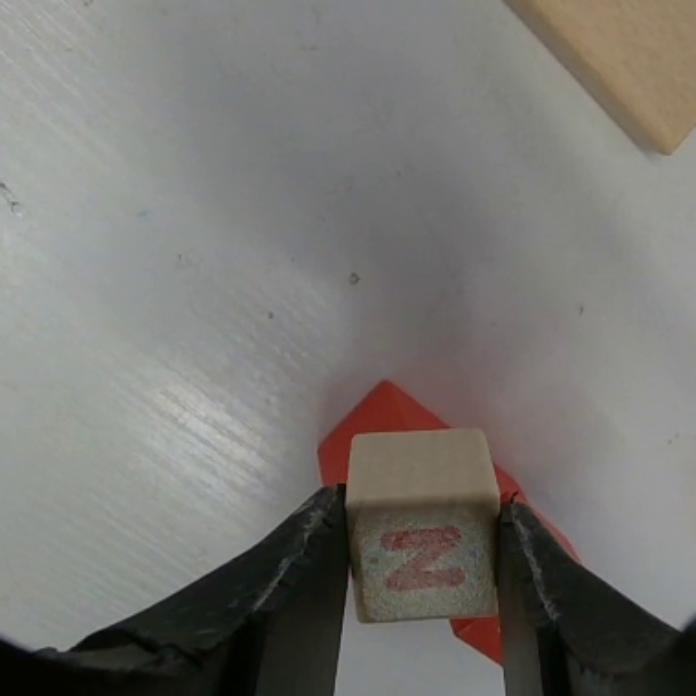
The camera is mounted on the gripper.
does the gripper need to shift right to line up with the long pale tan plank near <627, 48>
(yes/no)
Answer:
yes
Quick one: depth of the long pale tan plank near <627, 48>?
Answer:
about 15.4 centimeters
How far left/right must the TCP travel to sit in line with the pale tan cube near <425, 544>?
Answer:
right: 0.1 centimeters
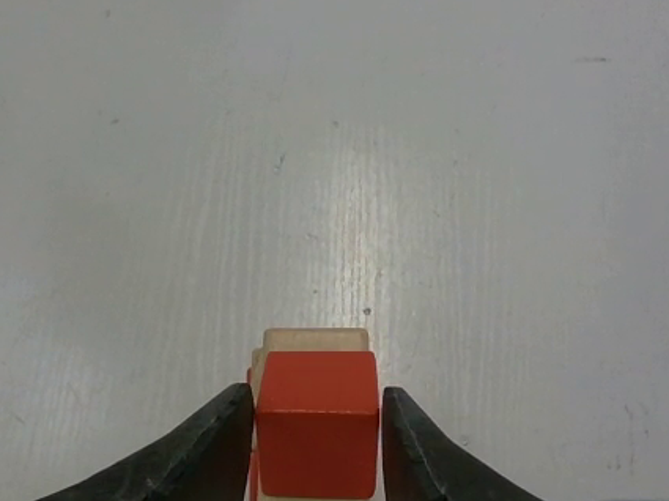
Quick one: depth of the top red block near <317, 437>?
Answer:
about 15.0 centimeters
